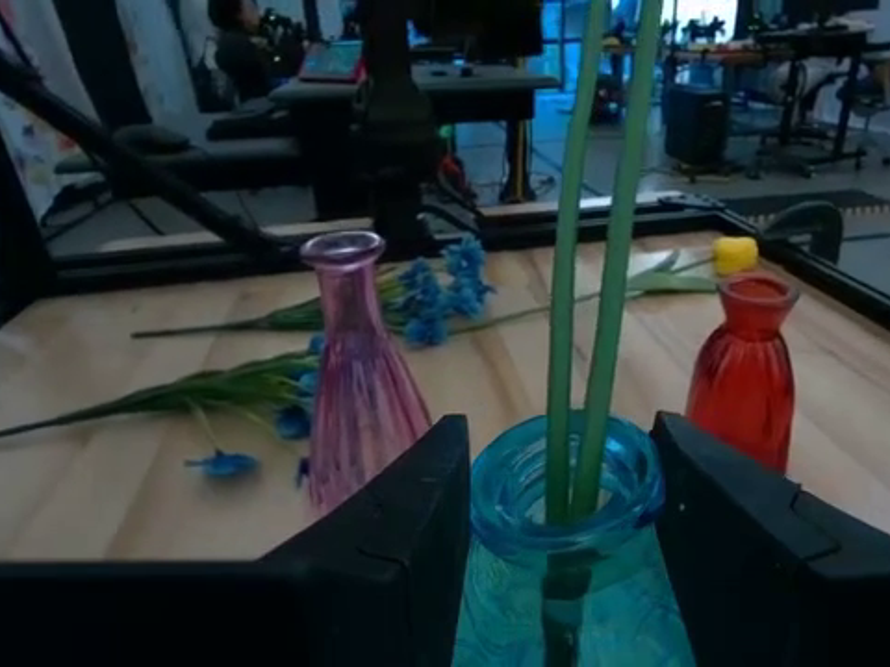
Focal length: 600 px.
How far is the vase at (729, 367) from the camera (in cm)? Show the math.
Physical size ~ 4.4 cm
Edge pixels: (695, 364), (792, 375)
Apparent size = sqrt((792 - 695)**2 + (375 - 364)**2) = 98 px
Depth = focal length * physical size / apparent size = 600 * 4.4 / 98 = 26.9 cm
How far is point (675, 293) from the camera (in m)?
0.537
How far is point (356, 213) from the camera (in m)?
0.974
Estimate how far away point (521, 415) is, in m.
0.378
